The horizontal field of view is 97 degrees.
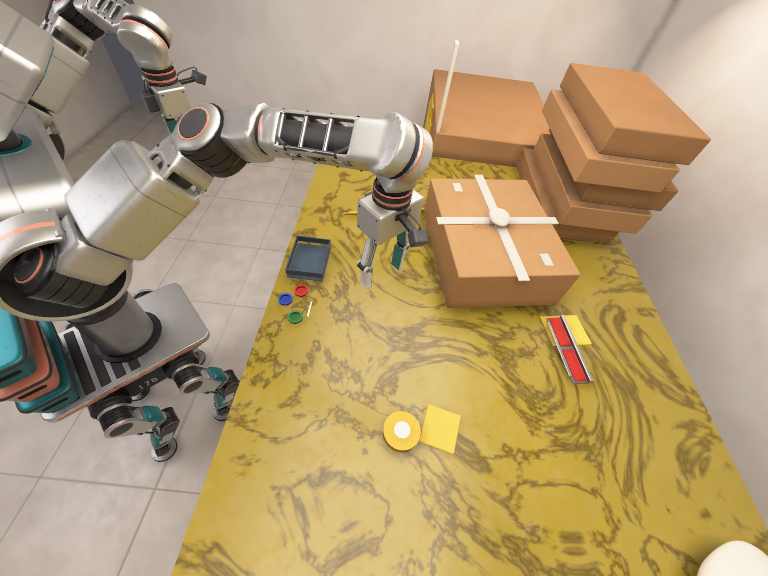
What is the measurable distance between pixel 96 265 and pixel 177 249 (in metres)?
1.74

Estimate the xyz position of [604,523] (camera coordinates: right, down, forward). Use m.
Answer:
(0.500, 0.534, 0.777)

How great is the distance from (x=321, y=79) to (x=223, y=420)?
221.0 centimetres

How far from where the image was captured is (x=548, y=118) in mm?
1388

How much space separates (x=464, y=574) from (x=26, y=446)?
1.78 m

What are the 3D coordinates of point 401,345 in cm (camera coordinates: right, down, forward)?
(5.2, 17.0, 101.1)

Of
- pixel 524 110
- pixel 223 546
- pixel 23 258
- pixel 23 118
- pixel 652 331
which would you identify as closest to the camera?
pixel 23 258

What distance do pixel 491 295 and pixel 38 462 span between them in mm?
1882

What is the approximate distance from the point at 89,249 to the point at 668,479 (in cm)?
133.9

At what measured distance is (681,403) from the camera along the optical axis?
0.98 metres

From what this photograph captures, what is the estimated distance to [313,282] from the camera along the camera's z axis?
1125mm

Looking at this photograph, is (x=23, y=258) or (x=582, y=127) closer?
(x=23, y=258)

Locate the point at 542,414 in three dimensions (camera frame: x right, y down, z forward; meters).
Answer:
(0.426, 0.340, 0.921)

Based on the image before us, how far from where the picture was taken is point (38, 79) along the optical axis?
22.08 inches

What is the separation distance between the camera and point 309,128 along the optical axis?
1.690 feet

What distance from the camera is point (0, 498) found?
129.9cm

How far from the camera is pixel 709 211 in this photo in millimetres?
1567

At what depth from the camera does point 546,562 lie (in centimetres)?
72.3

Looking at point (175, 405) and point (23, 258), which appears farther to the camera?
point (175, 405)

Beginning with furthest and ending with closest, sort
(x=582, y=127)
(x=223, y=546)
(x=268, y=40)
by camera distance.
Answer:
1. (x=268, y=40)
2. (x=582, y=127)
3. (x=223, y=546)

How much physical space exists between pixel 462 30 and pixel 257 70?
1371mm

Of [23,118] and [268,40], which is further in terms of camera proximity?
[268,40]

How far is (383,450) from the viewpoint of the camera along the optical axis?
32.63 inches
